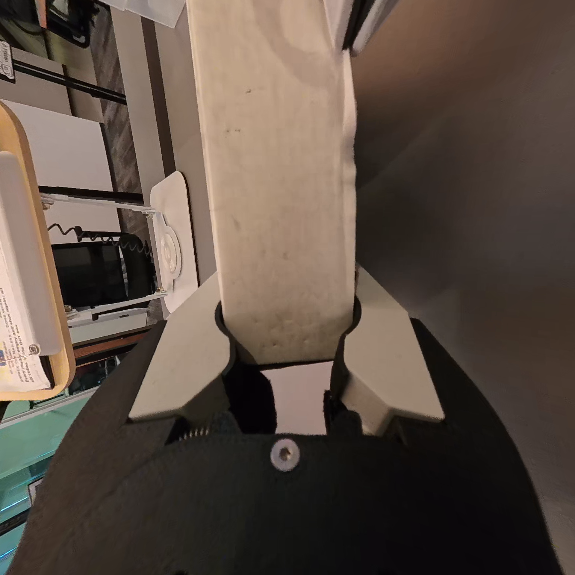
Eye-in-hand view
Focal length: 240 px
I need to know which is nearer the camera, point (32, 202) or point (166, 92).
point (32, 202)

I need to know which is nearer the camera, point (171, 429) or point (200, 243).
point (171, 429)

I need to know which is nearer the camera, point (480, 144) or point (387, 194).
point (480, 144)

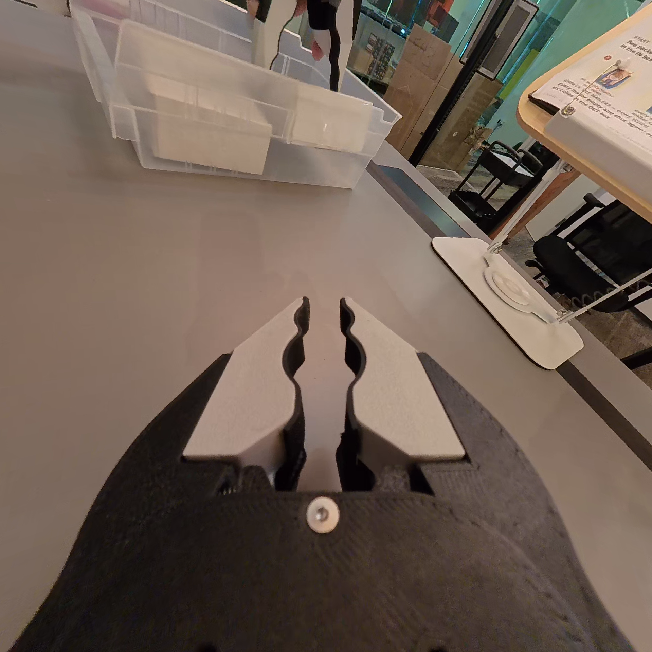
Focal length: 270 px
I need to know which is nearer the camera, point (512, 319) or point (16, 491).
point (16, 491)

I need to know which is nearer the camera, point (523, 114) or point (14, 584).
point (14, 584)

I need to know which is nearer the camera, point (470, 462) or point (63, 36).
point (470, 462)

